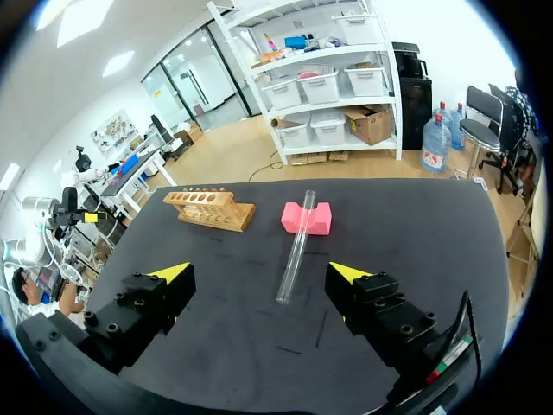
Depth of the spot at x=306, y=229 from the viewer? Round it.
12 inches or so.

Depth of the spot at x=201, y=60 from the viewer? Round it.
121 inches or so.

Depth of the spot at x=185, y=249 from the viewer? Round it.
16 inches or so.

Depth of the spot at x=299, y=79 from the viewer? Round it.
43 inches or so.

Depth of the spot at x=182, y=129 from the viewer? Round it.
142 inches or so.

